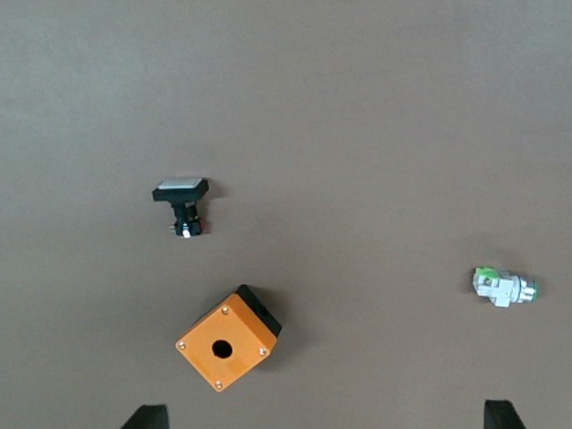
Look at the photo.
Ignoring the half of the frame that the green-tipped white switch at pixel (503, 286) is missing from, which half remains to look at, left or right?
Right.

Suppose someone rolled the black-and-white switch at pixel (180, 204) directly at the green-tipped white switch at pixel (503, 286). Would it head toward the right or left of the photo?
Right.

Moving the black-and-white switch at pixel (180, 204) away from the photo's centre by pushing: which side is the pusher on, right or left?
Right.

